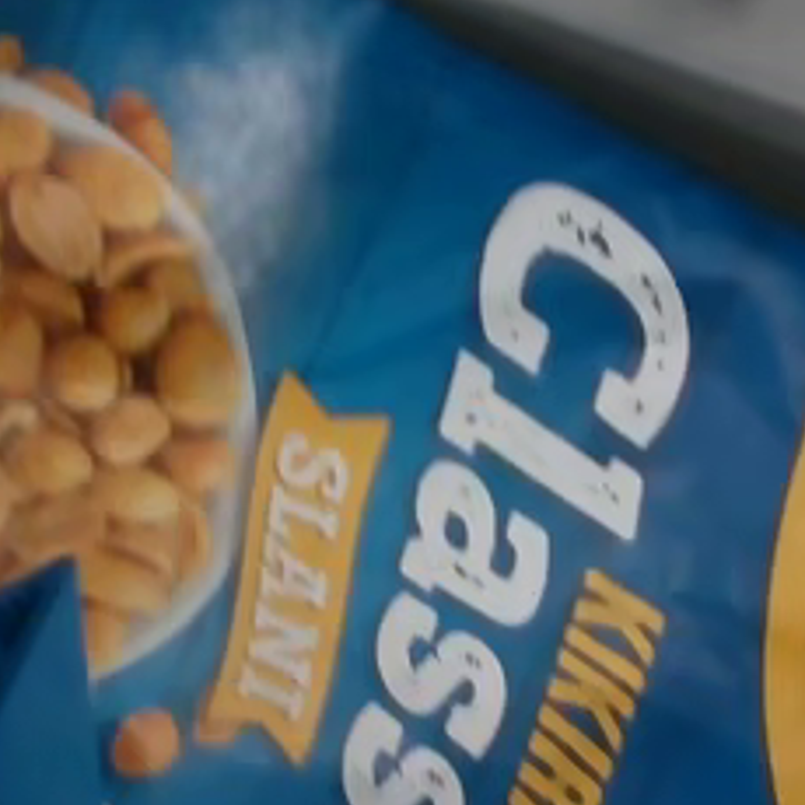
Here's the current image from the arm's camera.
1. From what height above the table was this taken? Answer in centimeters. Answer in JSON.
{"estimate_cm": 27.5}
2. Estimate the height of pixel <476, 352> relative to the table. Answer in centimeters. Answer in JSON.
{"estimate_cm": 1.8}
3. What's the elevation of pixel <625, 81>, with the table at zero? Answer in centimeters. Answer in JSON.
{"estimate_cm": 0.0}
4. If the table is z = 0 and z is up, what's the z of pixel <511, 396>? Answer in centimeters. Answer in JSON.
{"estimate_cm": 1.8}
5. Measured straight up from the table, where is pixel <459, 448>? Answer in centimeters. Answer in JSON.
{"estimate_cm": 1.7}
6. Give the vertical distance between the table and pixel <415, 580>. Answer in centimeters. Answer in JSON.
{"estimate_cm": 1.5}
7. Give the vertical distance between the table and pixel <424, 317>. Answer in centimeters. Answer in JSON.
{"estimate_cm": 1.7}
